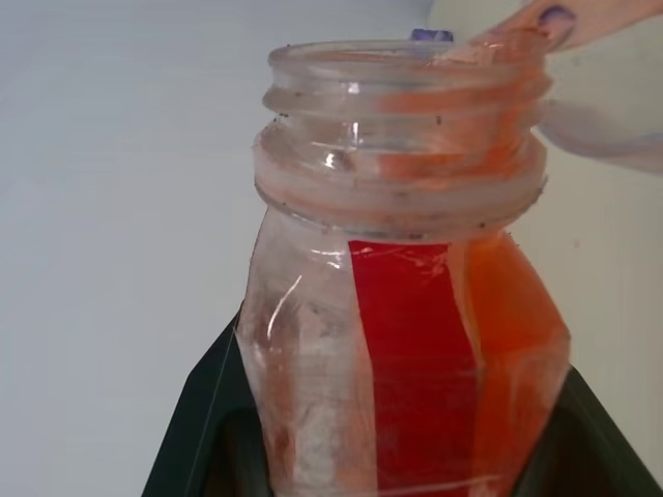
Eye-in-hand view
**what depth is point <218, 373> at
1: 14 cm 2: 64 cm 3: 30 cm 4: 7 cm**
4

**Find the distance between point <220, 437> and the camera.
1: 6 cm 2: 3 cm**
1

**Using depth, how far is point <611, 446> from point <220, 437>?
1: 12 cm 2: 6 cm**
2

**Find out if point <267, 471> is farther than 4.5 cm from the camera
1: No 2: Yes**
2

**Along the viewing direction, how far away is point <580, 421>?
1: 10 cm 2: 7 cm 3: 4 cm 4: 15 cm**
2

